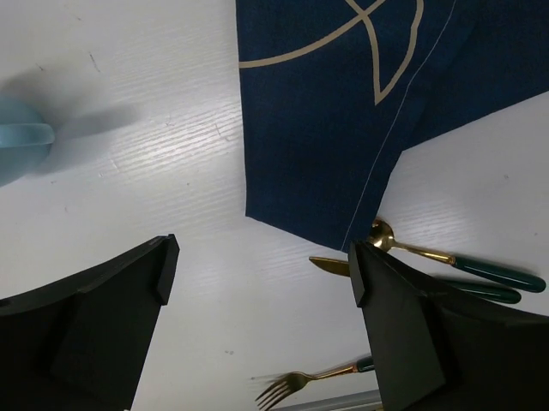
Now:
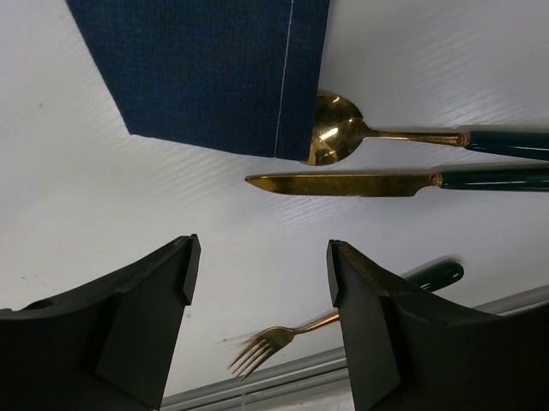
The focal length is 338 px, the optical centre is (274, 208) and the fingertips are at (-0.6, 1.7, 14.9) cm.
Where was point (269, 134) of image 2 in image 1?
[341, 236]
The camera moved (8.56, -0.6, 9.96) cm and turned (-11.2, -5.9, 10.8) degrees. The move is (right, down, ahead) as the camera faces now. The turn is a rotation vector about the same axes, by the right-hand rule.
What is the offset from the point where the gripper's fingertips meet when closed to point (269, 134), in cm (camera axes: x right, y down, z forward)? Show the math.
In image 1: (341, 236)
Lens distortion: small
Corrected for the turn = (341, 236) rotated by (11.2, 5.9, -10.8) degrees = (376, 153)
Parallax in x = 376 − 269 = 107 px
Pixels from centre = 376 − 274 = 102 px
Depth = (focal length × move right − pixels from centre × move ahead) ÷ parallax = (338 × 8.56 − 102 × 9.96) ÷ 107 = (2893.28 − 1015.92) ÷ 107 = 1877.36 ÷ 107 = 17.5 cm
Right of the camera = (x − centre x) × depth ÷ focal length = (269 − 274) × 17.5 ÷ 338 = -0.3 cm
Down from the camera = (y − centre y) × depth ÷ focal length = (134 − 208) × 17.5 ÷ 338 = -3.8 cm
Offset = (right, down, depth) − fingertips = (-0.3, -3.8, 17.5) − (-0.6, 1.7, 14.9) = (0.3, -5.5, 2.6) cm
Between the fingers? no
